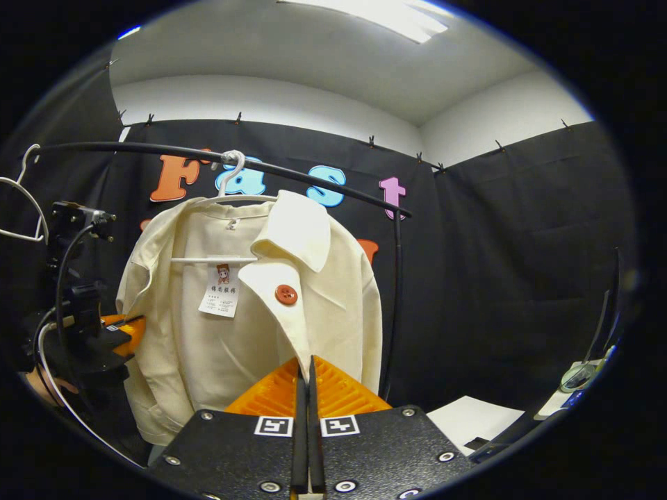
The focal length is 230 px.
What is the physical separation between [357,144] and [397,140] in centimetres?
109.2

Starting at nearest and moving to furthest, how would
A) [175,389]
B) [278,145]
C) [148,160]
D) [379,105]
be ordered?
[175,389], [148,160], [278,145], [379,105]

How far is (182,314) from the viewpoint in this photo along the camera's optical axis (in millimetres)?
249

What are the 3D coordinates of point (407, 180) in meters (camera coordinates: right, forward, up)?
(0.482, 1.305, 0.500)

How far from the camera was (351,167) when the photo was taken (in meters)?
1.154

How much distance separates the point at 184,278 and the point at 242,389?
199 millimetres

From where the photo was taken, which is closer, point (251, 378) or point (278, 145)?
point (251, 378)

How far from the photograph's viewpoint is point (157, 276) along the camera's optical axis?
0.752 feet

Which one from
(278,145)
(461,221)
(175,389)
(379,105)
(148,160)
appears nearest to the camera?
(175,389)

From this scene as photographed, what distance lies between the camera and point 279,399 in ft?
0.277

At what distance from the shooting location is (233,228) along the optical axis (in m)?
0.295

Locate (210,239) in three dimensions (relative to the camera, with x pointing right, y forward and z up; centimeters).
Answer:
(-17.8, 28.9, 1.8)

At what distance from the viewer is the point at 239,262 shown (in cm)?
27.7

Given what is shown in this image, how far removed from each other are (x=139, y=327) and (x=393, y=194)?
4.262 ft

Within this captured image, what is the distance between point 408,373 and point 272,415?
1.384 m

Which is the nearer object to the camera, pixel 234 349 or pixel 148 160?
pixel 234 349

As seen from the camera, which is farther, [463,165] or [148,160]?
[463,165]

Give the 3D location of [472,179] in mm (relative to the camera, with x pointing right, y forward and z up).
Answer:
(938, 1205, 526)

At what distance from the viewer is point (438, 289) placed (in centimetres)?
127.5

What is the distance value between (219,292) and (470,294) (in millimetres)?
1312

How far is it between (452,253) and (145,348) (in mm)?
1500

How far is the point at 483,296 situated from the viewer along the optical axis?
1.038 meters

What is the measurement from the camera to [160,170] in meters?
0.738
